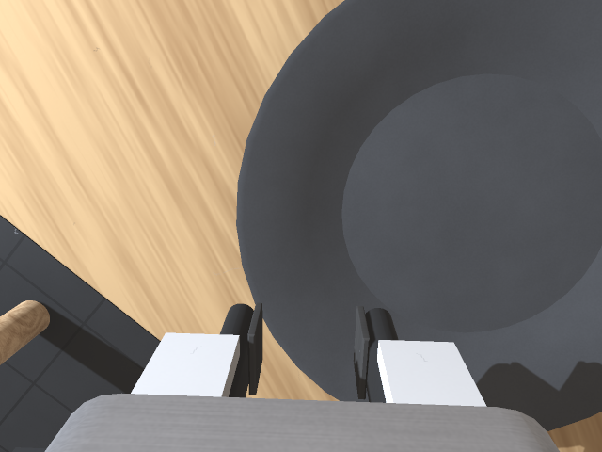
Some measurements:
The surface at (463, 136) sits 0.19 meters from the camera.
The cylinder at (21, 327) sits 0.21 meters from the camera.
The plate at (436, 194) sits 0.20 meters from the camera.
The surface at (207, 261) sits 0.22 meters from the camera.
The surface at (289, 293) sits 0.20 meters from the camera.
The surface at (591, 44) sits 0.17 meters from the camera.
